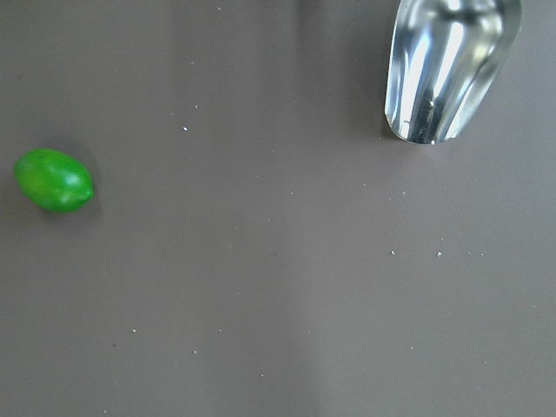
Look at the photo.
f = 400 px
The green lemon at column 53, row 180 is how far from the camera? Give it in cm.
34.8 cm.

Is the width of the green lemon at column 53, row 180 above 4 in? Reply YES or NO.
NO.

